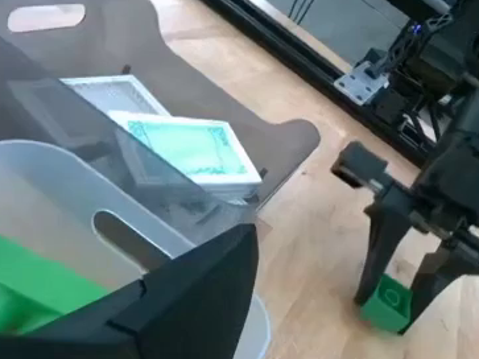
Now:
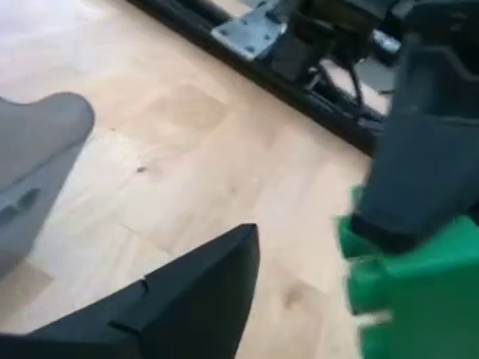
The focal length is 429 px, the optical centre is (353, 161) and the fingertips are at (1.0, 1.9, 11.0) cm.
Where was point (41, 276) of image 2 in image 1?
[266, 226]
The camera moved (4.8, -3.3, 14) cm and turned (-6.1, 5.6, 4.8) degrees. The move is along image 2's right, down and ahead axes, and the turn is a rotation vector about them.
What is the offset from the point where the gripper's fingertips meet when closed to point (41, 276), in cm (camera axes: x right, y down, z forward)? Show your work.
In image 1: (266, 226)
Lens distortion: small
Without the rotation = (266, 226) rotated by (6.1, -5.6, -4.8) degrees = (227, 190)
Shift in x = 227 - 41 = 186 px
Pixels from centre = 227 - 353 = -126 px
Depth = (focal length × move right - pixels from centre × move ahead) / shift = (429 × 4.8 - (-126) × 14) / 186 = (2059.2 - (-1764)) / 186 = 3823.2 / 186 = 20.6 cm
Right of the camera ≈ -15.2 cm
Down from the camera ≈ 5.6 cm
From the fingertips = (right, down, depth) - fingertips = (-15.2, 5.6, 20.6) - (1.0, 1.9, 11.0) = (-16.2, 3.7, 9.6) cm
Between the fingers? no
